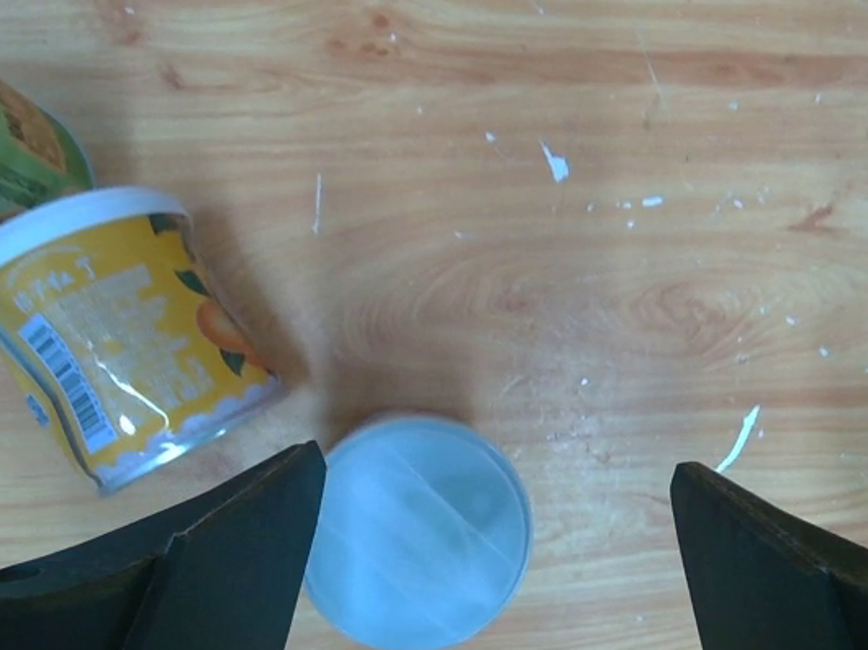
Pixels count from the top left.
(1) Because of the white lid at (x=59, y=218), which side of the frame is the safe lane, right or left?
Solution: right
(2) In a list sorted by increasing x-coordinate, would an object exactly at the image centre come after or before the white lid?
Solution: after
